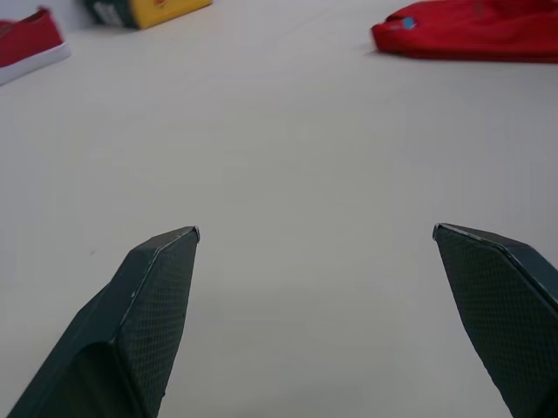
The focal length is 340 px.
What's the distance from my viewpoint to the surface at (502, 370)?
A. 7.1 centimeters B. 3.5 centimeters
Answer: A
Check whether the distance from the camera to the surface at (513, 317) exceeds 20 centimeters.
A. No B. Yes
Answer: A
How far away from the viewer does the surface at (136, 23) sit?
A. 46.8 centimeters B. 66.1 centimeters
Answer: B
